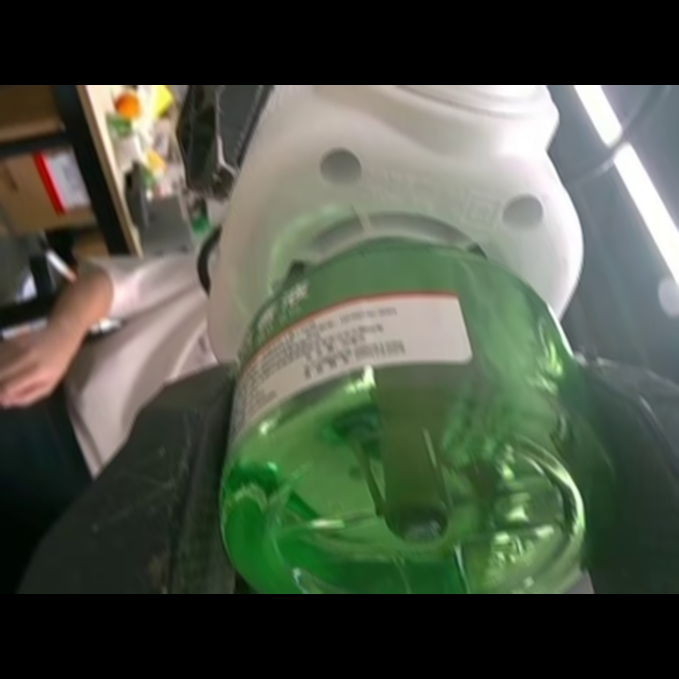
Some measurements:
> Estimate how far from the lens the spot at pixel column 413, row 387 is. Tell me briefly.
Estimated at 7.2 centimeters.
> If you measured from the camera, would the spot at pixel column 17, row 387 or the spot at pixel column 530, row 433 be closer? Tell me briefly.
the spot at pixel column 530, row 433
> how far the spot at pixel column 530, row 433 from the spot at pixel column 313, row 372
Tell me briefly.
Around 2.3 centimeters.
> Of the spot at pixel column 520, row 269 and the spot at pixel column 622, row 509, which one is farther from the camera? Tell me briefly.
Looks like the spot at pixel column 520, row 269.
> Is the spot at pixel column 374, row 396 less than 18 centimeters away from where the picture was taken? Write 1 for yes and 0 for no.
1
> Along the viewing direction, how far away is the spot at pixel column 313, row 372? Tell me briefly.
8.0 centimeters from the camera.
